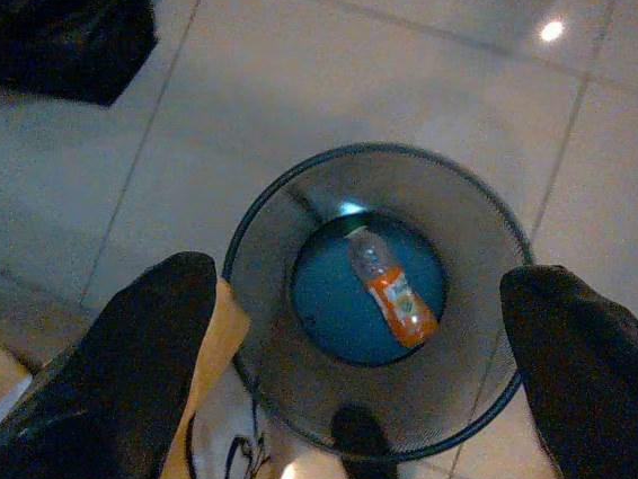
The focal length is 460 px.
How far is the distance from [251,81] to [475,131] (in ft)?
1.04

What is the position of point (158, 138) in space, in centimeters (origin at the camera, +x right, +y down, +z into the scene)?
(-23.1, -14.6, 66.4)

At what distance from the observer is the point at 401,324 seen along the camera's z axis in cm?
57.8

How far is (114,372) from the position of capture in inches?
2.45

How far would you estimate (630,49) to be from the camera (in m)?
0.60

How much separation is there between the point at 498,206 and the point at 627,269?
1.182 ft

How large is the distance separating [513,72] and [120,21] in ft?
1.72

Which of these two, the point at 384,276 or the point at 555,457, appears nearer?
the point at 555,457

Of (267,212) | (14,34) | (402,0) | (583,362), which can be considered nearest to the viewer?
(583,362)

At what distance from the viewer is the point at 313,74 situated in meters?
0.64

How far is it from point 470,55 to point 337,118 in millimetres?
198

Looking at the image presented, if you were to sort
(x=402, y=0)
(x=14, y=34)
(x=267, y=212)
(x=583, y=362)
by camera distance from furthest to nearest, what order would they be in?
1. (x=402, y=0)
2. (x=14, y=34)
3. (x=267, y=212)
4. (x=583, y=362)

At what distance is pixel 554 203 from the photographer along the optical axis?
1.985 feet

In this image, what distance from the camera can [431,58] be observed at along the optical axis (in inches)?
24.63

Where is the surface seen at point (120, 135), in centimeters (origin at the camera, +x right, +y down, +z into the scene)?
(-28.9, -15.1, 66.9)

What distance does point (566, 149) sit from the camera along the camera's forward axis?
606 millimetres

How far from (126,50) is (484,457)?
0.73m

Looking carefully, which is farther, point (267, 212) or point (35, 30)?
point (35, 30)

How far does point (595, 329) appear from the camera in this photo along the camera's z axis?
7.1cm

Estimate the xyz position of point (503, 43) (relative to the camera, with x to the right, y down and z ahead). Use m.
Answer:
(0.248, -0.264, 0.616)

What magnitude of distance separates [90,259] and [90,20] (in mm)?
323

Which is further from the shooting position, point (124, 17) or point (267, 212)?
point (124, 17)

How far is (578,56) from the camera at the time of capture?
0.61m
